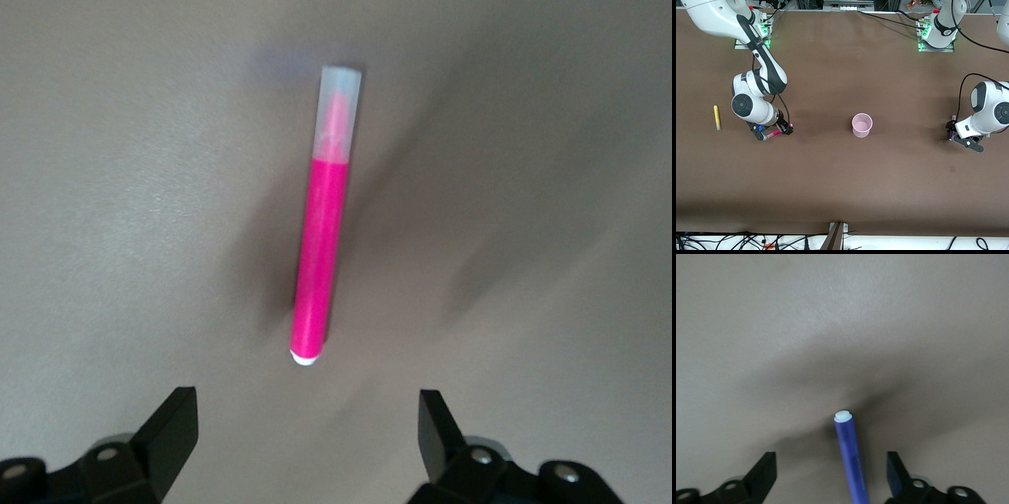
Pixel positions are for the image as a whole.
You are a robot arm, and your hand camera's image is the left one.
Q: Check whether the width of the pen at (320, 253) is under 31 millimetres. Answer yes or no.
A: yes
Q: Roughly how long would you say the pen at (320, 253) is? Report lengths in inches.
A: 5.2 inches
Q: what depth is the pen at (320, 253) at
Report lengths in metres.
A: 0.178 metres
